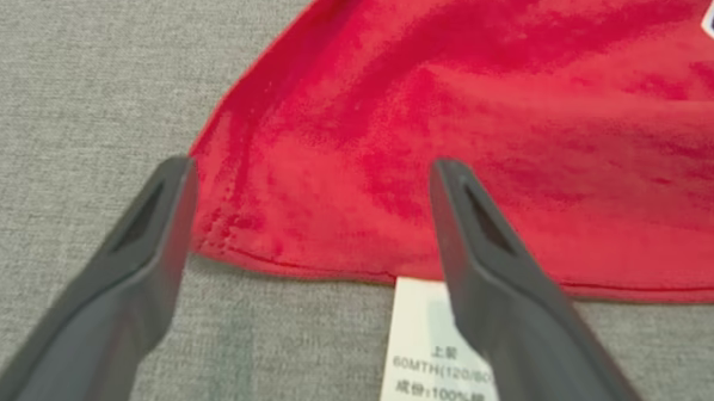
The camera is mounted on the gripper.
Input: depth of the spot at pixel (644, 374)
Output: 136 millimetres.
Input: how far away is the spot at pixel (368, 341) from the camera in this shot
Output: 138 millimetres from the camera.
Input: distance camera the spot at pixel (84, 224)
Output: About 150 millimetres.
